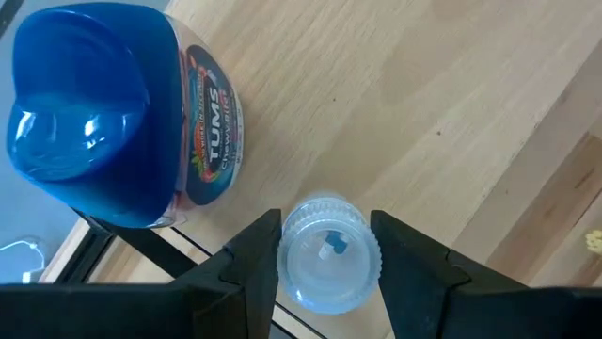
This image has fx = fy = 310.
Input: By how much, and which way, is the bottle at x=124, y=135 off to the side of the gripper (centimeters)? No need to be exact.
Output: left: 5
